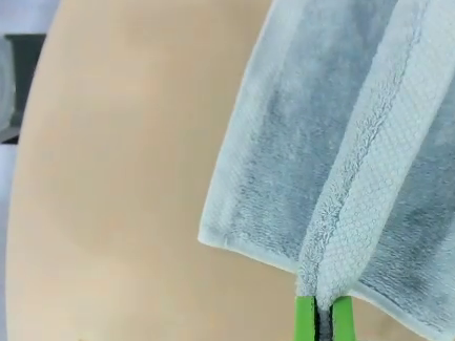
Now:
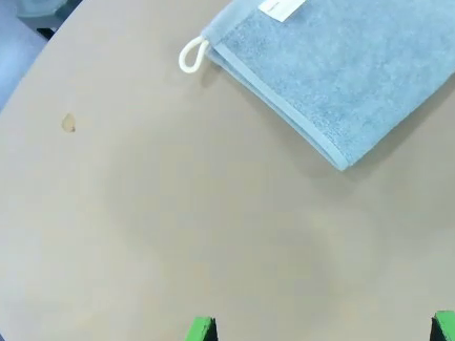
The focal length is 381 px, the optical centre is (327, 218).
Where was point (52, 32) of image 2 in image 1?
[18, 135]
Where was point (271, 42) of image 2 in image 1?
[279, 191]
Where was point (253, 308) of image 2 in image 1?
out of view
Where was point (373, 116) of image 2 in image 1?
out of view
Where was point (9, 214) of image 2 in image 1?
out of view
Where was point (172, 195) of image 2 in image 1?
out of view
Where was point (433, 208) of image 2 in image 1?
out of view
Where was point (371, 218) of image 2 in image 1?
out of view
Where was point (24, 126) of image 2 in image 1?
out of view
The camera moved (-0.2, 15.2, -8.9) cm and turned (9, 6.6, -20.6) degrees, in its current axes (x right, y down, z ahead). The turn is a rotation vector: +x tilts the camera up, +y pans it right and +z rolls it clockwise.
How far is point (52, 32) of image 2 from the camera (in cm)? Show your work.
Match in image 1: (18, 135)
Lens distortion: too large to triangulate
Depth ≈ 86.2 cm
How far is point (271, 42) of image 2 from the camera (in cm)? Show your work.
Match in image 1: (279, 191)
Lens distortion: too large to triangulate
Depth ≈ 29.5 cm
